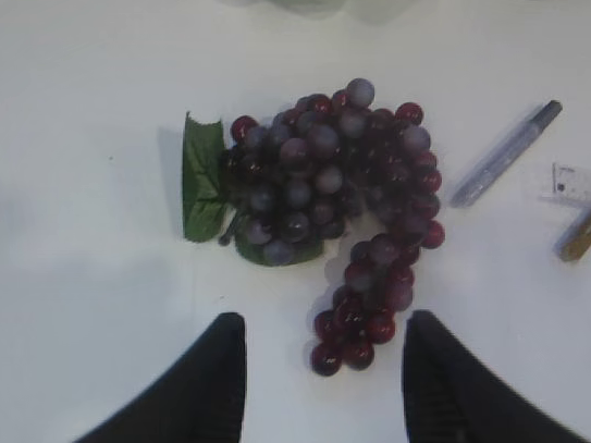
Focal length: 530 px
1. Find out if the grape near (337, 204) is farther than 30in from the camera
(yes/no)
no
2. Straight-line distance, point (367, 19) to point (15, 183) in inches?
approximately 10.9in
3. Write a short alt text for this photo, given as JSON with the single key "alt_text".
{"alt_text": "Bunches of dark grapes with green leaves on a pale surface, seen from above between two dark gripper fingers"}
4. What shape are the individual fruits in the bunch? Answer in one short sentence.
They are round, like little balls.
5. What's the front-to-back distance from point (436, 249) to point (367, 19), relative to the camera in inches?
approximately 2.4in
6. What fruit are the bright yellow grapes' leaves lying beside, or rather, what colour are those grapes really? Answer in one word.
Purple
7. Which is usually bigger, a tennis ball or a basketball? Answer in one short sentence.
A basketball is bigger than a tennis ball.
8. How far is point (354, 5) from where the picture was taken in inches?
approximately 16.6in
